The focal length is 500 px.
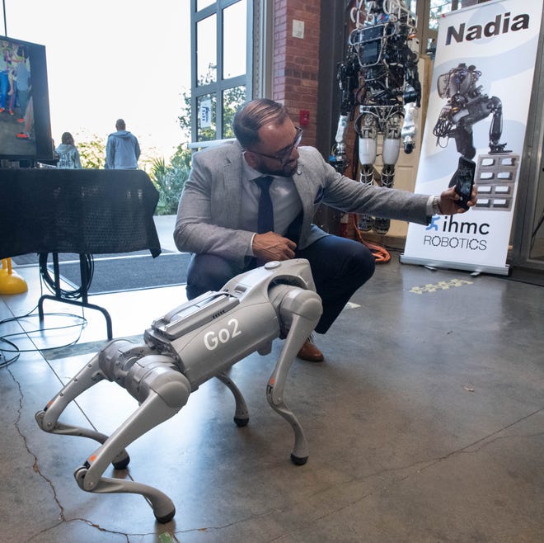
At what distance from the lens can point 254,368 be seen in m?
2.02

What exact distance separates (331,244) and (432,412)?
28.2 inches

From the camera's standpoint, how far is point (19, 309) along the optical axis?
9.16 feet

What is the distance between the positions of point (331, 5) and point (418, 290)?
2.82m

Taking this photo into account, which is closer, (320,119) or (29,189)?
(29,189)

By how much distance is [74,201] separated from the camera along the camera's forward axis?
2.15 m

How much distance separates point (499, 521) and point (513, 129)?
3.28m

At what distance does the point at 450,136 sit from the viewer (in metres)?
4.02

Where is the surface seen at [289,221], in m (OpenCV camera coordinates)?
(0.07, -0.19, 1.86)

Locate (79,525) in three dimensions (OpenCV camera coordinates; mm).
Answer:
(-430, 567, 1115)

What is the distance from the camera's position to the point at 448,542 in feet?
3.52

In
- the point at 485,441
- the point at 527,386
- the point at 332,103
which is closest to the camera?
the point at 485,441

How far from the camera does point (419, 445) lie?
1.46 metres

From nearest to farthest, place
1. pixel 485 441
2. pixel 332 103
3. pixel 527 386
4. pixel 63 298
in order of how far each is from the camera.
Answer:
pixel 485 441
pixel 527 386
pixel 63 298
pixel 332 103

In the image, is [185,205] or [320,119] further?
[320,119]

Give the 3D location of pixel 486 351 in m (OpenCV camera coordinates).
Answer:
(0.97, 0.36, 2.25)

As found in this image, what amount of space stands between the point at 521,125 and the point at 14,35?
4.38m

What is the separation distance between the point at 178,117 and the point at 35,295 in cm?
583

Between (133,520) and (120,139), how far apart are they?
18.8ft

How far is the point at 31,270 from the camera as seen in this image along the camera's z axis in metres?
3.81

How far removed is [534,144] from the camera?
12.4 feet

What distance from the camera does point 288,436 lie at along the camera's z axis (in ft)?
4.94

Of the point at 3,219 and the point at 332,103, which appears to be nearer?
the point at 3,219
